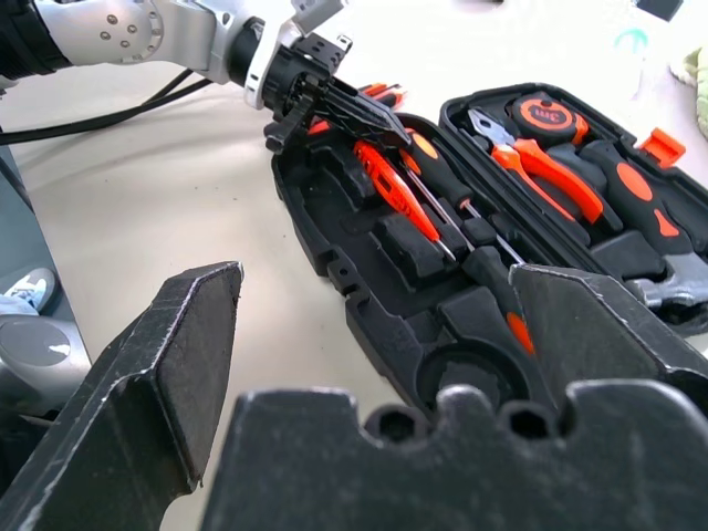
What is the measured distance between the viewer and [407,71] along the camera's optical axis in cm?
40.4

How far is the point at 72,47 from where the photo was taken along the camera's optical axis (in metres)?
0.261

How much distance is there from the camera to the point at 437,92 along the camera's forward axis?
381 millimetres

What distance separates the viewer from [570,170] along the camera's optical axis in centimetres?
30.1

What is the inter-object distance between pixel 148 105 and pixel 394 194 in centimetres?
21.9

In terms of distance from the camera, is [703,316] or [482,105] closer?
[703,316]

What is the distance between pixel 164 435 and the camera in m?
0.064

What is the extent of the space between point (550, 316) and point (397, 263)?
0.622ft

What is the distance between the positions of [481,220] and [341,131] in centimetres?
11.8

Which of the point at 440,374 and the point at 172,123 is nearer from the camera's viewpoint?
the point at 440,374

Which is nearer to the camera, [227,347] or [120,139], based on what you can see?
[227,347]

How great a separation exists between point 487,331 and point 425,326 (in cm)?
3.3

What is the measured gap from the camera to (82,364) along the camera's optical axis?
0.375 metres

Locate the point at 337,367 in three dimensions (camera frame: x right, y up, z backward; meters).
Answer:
(-0.006, -0.056, -0.234)

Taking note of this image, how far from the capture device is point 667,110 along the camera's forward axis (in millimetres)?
405

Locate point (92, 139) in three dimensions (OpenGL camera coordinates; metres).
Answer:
(-0.196, 0.095, -0.330)

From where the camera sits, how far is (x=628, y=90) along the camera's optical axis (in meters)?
0.419
